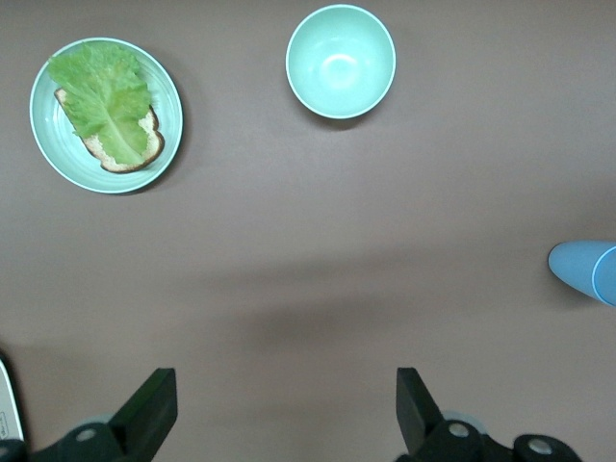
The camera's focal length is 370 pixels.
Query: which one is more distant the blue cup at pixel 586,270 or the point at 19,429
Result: The point at 19,429
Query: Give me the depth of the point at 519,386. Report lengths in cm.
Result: About 57.0 centimetres
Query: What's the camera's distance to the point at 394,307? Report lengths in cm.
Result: About 55.1 centimetres
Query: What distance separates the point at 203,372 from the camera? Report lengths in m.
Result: About 0.560 metres
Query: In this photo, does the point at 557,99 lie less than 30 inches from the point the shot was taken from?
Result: Yes
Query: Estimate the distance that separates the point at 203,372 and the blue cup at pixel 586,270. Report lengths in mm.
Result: About 542 millimetres
